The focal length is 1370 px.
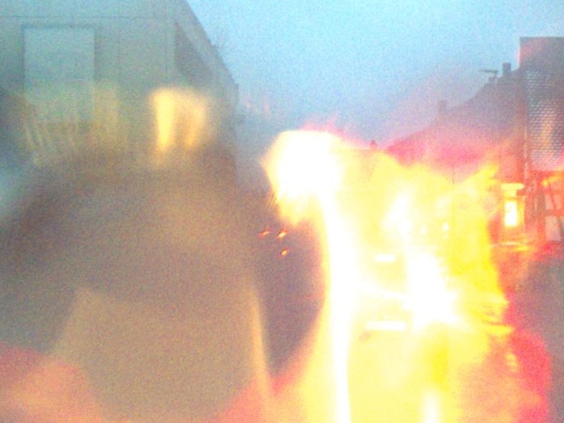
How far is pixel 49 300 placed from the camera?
19312mm

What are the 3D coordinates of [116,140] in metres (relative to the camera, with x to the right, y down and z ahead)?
(-6.35, -2.61, 55.03)

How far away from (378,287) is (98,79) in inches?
1526

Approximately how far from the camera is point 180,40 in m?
54.9

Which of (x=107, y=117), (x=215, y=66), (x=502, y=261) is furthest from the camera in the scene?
(x=215, y=66)

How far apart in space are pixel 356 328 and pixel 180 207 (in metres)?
37.7

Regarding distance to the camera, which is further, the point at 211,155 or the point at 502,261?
the point at 211,155

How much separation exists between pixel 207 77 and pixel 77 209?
18528mm

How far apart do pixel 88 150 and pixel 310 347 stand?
38.2 meters

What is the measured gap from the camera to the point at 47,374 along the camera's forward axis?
19.0m

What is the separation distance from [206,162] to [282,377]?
53270 mm

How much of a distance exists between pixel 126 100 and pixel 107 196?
368cm

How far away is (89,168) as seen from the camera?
180 ft

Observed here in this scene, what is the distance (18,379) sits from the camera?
19.1 meters

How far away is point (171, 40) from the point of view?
55.0m

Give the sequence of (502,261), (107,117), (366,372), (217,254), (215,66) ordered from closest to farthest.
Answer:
(366,372), (502,261), (107,117), (217,254), (215,66)

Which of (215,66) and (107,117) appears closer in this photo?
(107,117)

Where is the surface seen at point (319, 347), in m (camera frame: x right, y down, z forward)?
(0.48, 1.67, 17.72)

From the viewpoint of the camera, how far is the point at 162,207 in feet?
181

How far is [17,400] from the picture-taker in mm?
18969

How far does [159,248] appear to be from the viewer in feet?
163

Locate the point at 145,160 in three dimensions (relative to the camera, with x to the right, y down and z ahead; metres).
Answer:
(-5.28, -1.89, 54.87)

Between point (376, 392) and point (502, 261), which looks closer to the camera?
point (376, 392)
